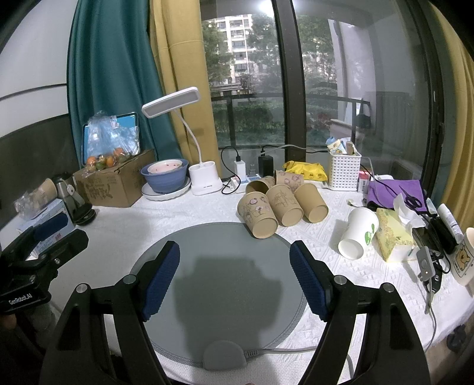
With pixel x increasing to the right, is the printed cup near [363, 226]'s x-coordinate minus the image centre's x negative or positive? Positive
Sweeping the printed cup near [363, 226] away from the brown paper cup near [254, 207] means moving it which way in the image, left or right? Right
